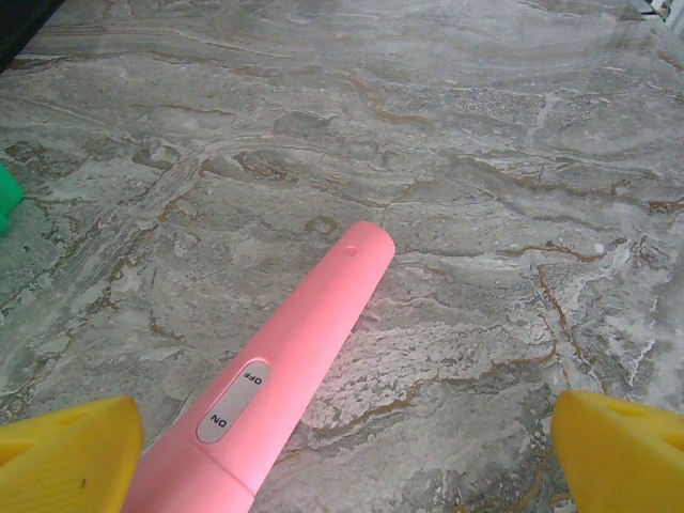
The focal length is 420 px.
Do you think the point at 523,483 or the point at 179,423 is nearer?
the point at 179,423

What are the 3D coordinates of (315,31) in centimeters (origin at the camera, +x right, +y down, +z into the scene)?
(-2.0, -16.4, 30.2)

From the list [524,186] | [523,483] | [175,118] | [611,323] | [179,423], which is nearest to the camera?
[179,423]

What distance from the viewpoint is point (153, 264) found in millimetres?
182

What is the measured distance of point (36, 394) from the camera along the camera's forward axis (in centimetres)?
15.0

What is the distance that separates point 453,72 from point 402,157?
0.09 metres

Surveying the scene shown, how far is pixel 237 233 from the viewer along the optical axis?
7.55 inches

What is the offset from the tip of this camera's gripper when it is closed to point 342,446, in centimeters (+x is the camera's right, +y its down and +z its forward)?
(-0.1, 2.7, 4.4)

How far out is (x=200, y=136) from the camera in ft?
0.77

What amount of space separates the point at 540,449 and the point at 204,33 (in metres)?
0.33

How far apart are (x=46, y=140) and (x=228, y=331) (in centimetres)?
17.2

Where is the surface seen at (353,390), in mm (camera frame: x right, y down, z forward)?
(3, 48, 148)

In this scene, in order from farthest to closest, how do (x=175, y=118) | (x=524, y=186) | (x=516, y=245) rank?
(x=175, y=118) > (x=524, y=186) > (x=516, y=245)

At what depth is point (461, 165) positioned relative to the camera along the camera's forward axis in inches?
8.51

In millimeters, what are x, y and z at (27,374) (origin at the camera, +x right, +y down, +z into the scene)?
(-118, 44, 154)

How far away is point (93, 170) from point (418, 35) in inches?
9.04

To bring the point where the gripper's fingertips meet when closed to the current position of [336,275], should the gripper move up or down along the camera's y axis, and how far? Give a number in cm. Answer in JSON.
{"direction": "up", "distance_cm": 2.9}

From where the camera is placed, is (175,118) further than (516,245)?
Yes

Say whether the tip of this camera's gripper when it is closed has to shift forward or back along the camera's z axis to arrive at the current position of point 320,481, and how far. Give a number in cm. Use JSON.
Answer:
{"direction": "forward", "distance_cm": 3.8}

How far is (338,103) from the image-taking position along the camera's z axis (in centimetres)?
25.0

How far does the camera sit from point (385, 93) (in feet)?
0.84

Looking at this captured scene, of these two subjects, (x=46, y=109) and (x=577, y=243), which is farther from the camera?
(x=46, y=109)

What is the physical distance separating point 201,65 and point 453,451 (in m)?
0.27

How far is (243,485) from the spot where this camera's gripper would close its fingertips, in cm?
3.0

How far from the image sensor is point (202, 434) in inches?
3.92

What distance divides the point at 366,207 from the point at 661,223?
137 mm

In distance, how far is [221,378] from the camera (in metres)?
0.11
